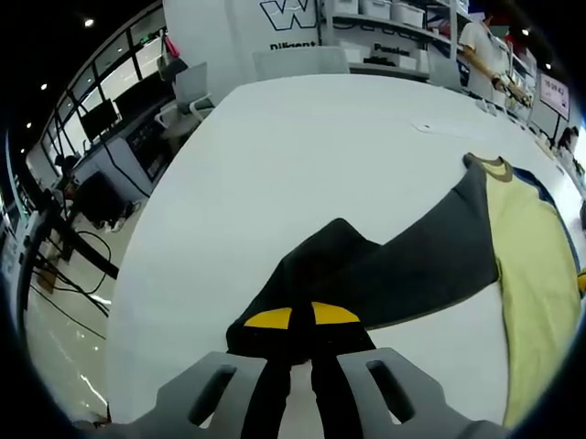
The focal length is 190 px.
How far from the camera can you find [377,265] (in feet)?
0.42

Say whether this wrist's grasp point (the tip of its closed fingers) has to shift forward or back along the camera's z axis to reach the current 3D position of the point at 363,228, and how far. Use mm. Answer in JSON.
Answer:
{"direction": "forward", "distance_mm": 38}

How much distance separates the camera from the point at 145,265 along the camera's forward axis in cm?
15.9

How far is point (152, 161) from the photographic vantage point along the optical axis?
1.44 metres

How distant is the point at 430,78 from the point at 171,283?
2246 millimetres

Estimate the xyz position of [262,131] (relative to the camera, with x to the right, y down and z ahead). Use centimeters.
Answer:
(-6.1, -15.1, 30.4)

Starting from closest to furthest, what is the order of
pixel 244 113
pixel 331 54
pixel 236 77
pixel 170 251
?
1. pixel 170 251
2. pixel 244 113
3. pixel 331 54
4. pixel 236 77

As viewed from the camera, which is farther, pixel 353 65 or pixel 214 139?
pixel 353 65

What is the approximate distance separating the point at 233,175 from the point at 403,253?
0.21 metres

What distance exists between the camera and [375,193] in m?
0.19

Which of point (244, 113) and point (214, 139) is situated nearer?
point (214, 139)

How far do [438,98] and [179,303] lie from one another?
0.86 m

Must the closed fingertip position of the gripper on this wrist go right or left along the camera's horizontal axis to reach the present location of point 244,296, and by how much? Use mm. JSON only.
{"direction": "left", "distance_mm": 37}

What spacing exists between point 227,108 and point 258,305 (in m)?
0.52

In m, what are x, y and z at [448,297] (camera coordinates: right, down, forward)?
(0.116, 0.060, 0.107)

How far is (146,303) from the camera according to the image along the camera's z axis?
0.13 metres

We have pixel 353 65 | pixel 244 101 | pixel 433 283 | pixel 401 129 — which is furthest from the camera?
pixel 353 65

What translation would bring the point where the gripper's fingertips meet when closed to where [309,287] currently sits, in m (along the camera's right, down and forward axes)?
(0.010, -0.006, -0.004)

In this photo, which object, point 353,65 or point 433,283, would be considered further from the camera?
point 353,65

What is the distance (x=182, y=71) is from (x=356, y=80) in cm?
178.3

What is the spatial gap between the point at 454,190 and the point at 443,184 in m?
0.02

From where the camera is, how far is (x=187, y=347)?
0.11 m

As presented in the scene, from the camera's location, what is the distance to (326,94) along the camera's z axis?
0.43 metres

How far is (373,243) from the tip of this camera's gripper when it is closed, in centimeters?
7.0

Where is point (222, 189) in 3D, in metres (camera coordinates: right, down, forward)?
(-0.088, -0.035, 0.216)

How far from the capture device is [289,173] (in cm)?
22.0

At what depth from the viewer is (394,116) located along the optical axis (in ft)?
1.03
